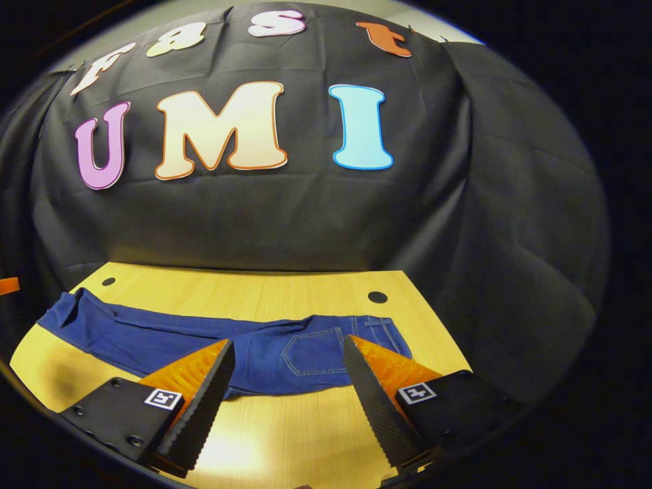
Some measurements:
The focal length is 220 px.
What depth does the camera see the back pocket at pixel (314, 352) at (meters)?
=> 0.35
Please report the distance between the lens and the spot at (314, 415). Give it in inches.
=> 10
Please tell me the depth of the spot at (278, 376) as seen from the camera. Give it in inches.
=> 12
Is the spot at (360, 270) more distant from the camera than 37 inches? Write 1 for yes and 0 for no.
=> 0
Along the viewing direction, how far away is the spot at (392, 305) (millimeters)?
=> 525
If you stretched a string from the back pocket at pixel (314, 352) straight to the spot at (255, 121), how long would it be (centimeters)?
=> 61
